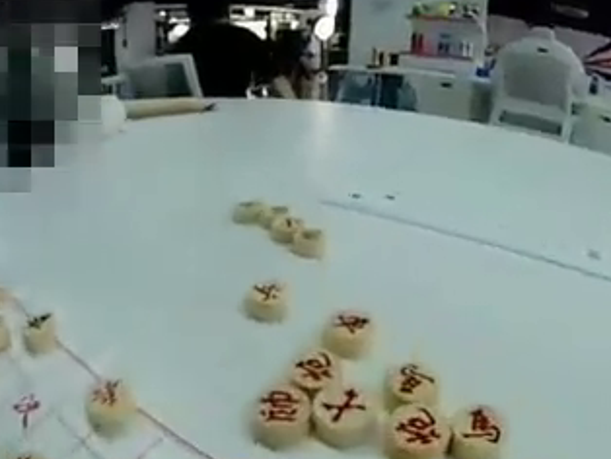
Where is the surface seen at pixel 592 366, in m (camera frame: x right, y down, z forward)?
(0.161, 0.074, 0.180)

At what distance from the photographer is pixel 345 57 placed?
4632 millimetres

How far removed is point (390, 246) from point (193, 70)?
1399mm

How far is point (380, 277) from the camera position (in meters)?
0.274

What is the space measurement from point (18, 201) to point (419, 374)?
55.9cm

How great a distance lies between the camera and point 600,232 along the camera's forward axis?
33.7 centimetres

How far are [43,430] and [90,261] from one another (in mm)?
173

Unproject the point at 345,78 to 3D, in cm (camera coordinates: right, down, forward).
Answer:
(36.6, -153.2, 394.7)

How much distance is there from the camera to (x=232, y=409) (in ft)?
0.571

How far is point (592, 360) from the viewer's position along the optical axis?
7.25 inches

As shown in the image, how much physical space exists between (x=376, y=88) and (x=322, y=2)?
1.745 metres

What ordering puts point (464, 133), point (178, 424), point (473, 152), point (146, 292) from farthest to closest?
point (464, 133), point (473, 152), point (146, 292), point (178, 424)

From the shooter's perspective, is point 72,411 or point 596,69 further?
point 596,69

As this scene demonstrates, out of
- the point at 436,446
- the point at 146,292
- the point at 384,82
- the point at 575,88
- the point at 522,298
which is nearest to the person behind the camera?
the point at 436,446

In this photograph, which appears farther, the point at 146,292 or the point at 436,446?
the point at 146,292

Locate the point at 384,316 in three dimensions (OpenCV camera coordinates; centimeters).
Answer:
(4.6, 5.1, 23.4)

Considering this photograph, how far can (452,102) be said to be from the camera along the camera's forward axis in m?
2.823

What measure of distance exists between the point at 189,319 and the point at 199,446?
9.4 cm

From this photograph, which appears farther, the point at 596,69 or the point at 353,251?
the point at 596,69

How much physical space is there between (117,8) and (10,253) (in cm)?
561.2

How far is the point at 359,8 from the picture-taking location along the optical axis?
4.347m

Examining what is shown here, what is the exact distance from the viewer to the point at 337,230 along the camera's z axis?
1.121ft

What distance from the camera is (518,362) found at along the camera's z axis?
0.190 m
